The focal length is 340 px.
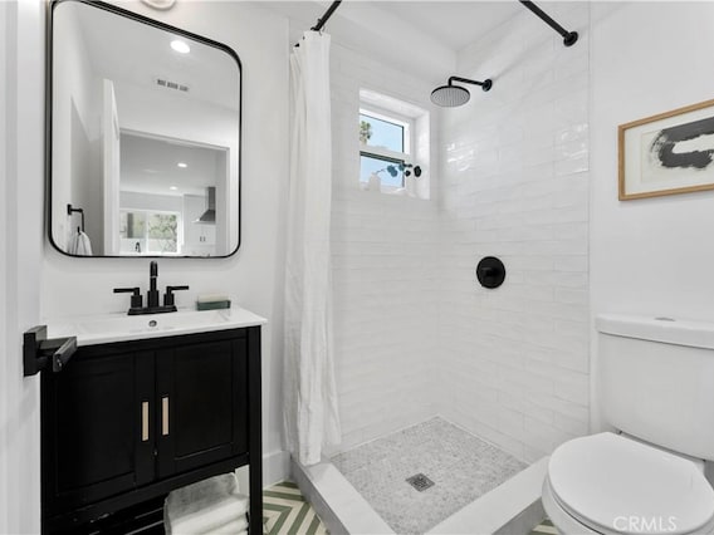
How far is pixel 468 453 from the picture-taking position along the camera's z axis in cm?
198

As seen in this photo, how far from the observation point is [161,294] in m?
1.53

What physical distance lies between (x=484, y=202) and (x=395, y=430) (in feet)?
5.17

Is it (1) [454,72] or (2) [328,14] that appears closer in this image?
(2) [328,14]

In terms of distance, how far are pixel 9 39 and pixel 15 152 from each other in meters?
0.16

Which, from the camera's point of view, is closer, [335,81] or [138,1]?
[138,1]

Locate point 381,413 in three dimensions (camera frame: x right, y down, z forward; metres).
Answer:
(0.16, 0.94, 2.18)

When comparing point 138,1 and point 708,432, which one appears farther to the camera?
point 138,1

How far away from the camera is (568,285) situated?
1.70 metres

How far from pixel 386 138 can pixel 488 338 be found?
1.54 m

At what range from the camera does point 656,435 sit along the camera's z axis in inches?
48.6

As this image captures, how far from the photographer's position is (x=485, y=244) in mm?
2108

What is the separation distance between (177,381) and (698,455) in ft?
6.02

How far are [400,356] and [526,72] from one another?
186cm

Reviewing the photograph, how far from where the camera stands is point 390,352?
2207mm

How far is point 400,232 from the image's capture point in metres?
2.24

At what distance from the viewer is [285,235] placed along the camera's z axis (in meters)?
1.80

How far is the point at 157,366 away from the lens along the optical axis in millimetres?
1193

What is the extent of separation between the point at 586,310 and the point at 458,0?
1799 mm

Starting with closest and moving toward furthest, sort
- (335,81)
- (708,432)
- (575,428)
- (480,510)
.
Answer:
1. (708,432)
2. (480,510)
3. (575,428)
4. (335,81)

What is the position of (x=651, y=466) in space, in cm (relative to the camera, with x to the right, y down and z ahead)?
(96, 65, 107)

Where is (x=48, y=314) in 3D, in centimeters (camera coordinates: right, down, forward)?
(-116, 18, 134)

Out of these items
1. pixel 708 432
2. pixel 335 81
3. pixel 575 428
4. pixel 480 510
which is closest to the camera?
pixel 708 432
